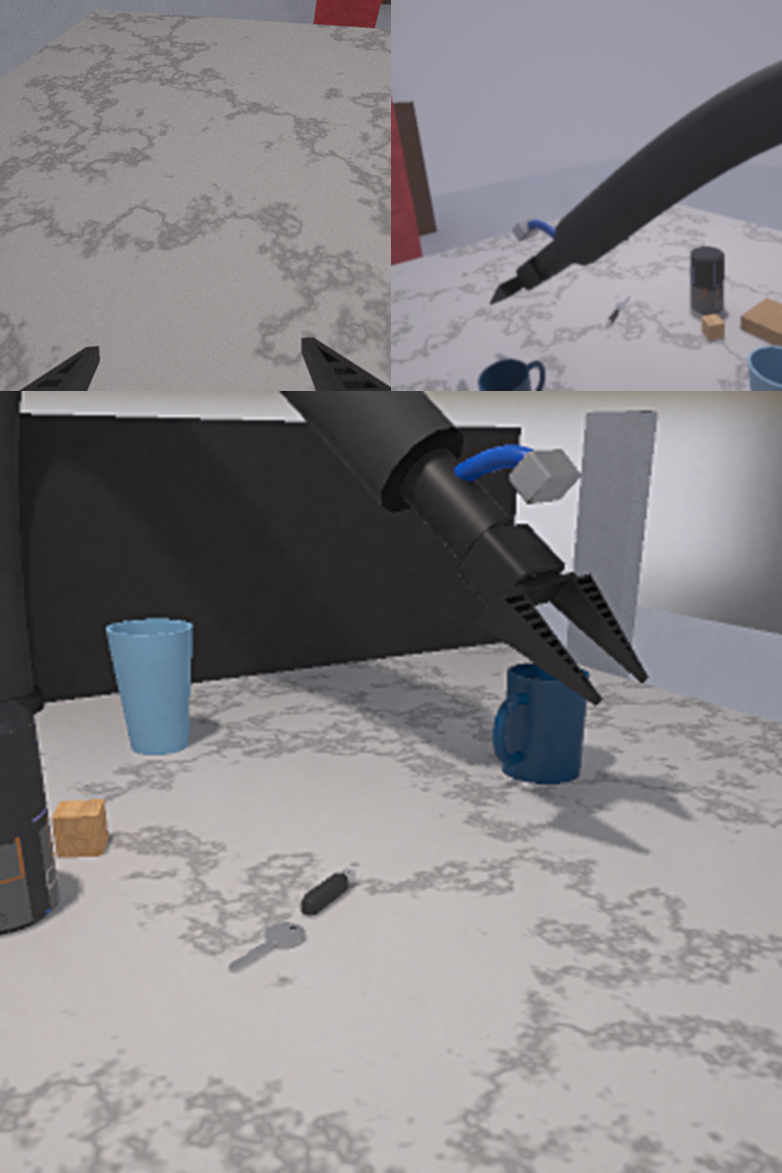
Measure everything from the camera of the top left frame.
**Question:** depth check: pixel (286, 371) beyond pixel (233, 234)? Write 1 for yes and 0 for no.
**Answer:** 0

**Question:** Pick the farther one: pixel (164, 253) or pixel (170, 112). Use a full sentence.
**Answer:** As for pixel (164, 253) and pixel (170, 112), the farther away is pixel (170, 112).

**Question:** Tell me how far it is between pixel (187, 135) and pixel (148, 195). Tell me briefly.
**Answer:** Pixel (187, 135) and pixel (148, 195) sit about 9.2 centimeters from each other.

**Question:** Which is closer to the camera if you compare pixel (187, 135) and pixel (148, 195)? Use a full sentence.
**Answer:** In this photo, of pixel (187, 135) and pixel (148, 195), the one closer to the camera is pixel (148, 195).

